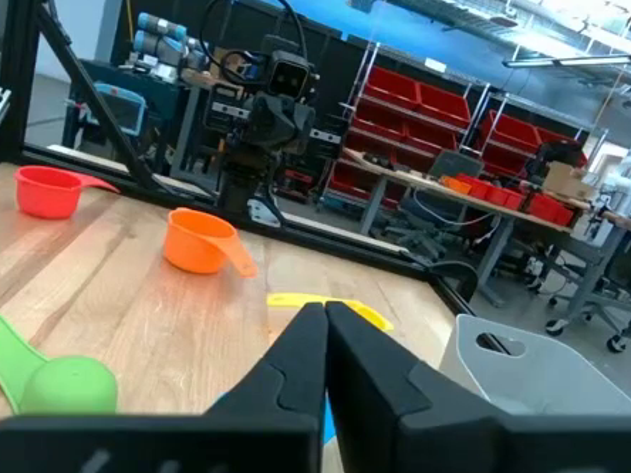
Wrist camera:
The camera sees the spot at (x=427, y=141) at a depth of 4.45 metres.
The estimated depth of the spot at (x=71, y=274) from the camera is 0.43 metres.
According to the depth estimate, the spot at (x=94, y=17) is 3.96 metres from the camera.
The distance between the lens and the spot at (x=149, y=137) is 2.59 metres.
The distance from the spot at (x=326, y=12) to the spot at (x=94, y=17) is 2.30 metres.
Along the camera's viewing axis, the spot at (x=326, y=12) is 4.84 metres out.
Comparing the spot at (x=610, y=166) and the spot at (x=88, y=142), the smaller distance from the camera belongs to the spot at (x=88, y=142).
